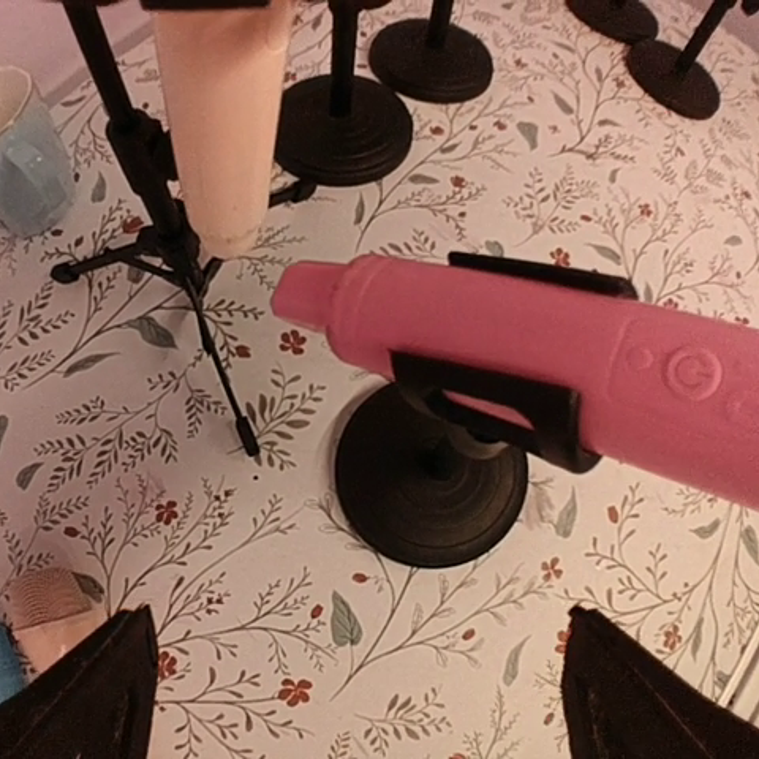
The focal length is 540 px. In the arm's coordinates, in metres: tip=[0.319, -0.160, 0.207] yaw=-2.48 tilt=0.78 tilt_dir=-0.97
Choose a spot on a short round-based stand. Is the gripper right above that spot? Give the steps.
Short round-based stand: pixel (429, 505)
Going straight down, the gripper lands at: (336, 583)
Offset right in the image ≈ 0.050 m
Offset up in the image ≈ 0.043 m
Image right, in the arm's axes = (cos(yaw), sin(yaw)) = (cos(-2.48), sin(-2.48)) = (-0.789, -0.614)
Image up, in the arm's axes = (-sin(yaw), cos(yaw)) = (0.614, -0.789)
Move = offset right × image right + offset up × image up = 0.050 × (-0.789, -0.614) + 0.043 × (0.614, -0.789) = (-0.013, -0.065) m
Target = tip + move = (0.319, -0.160) + (-0.013, -0.065) = (0.306, -0.225) m
Distance to move = √((-0.013)² + (-0.065)²) = 0.066 m
Lined up (within 0.02 m)? 0.066 ≥ 0.02, so no
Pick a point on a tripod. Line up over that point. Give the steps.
Tripod: pixel (141, 143)
Going straight down, the gripper lands at: (336, 583)
Offset right in the image ≈ -0.083 m
Offset up in the image ≈ 0.166 m
Image right, in the arm's axes = (cos(yaw), sin(yaw)) = (cos(-2.48), sin(-2.48)) = (-0.789, -0.614)
Image up, in the arm's axes = (-sin(yaw), cos(yaw)) = (0.614, -0.789)
Move = offset right × image right + offset up × image up = -0.083 × (-0.789, -0.614) + 0.166 × (0.614, -0.789) = (0.167, -0.080) m
Target = tip + move = (0.319, -0.160) + (0.167, -0.080) = (0.486, -0.240) m
Distance to move = √(0.167² + (-0.080)²) = 0.185 m
Lined up to begin with (within 0.02 m)? 0.185 ≥ 0.02, so no
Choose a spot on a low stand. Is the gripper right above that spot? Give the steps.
Low stand: pixel (432, 62)
Going straight down, the gripper lands at: (336, 583)
Offset right in the image ≈ 0.074 m
Offset up in the image ≈ 0.395 m
Image right, in the arm's axes = (cos(yaw), sin(yaw)) = (cos(-2.48), sin(-2.48)) = (-0.789, -0.614)
Image up, in the arm's axes = (-sin(yaw), cos(yaw)) = (0.614, -0.789)
Move = offset right × image right + offset up × image up = 0.074 × (-0.789, -0.614) + 0.395 × (0.614, -0.789) = (0.184, -0.357) m
Target = tip + move = (0.319, -0.160) + (0.184, -0.357) = (0.503, -0.517) m
Distance to move = √(0.184² + (-0.357)²) = 0.402 m
Lined up (within 0.02 m)? 0.402 ≥ 0.02, so no
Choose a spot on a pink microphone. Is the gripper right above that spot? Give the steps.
Pink microphone: pixel (737, 411)
Going straight down, the gripper lands at: (336, 583)
Offset right in the image ≈ 0.064 m
Offset up in the image ≈ 0.038 m
Image right, in the arm's axes = (cos(yaw), sin(yaw)) = (cos(-2.48), sin(-2.48)) = (-0.789, -0.614)
Image up, in the arm's axes = (-sin(yaw), cos(yaw)) = (0.614, -0.789)
Move = offset right × image right + offset up × image up = 0.064 × (-0.789, -0.614) + 0.038 × (0.614, -0.789) = (-0.027, -0.069) m
Target = tip + move = (0.319, -0.160) + (-0.027, -0.069) = (0.292, -0.229) m
Distance to move = √((-0.027)² + (-0.069)²) = 0.074 m
Lined up (within 0.02 m)? 0.074 ≥ 0.02, so no
